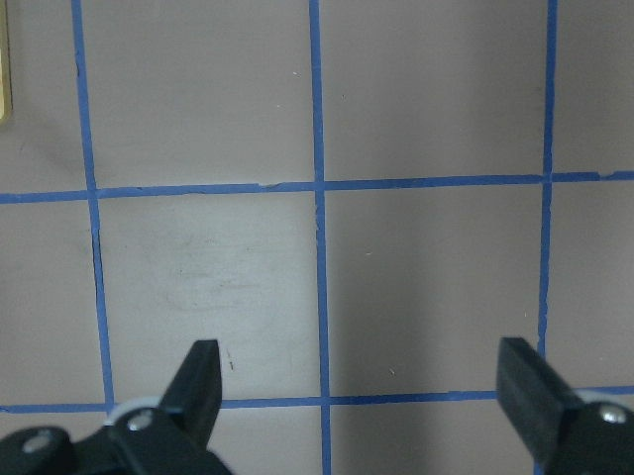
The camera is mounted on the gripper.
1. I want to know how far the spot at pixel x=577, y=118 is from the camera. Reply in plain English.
Maybe 0.475 m.
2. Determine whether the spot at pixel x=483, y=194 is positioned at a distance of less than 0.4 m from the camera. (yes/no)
no
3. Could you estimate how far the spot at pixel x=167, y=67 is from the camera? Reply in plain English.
Its depth is about 0.468 m.
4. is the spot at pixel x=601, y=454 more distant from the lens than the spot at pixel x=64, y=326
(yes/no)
no
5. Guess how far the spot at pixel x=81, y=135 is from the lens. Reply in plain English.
It's about 0.476 m away.
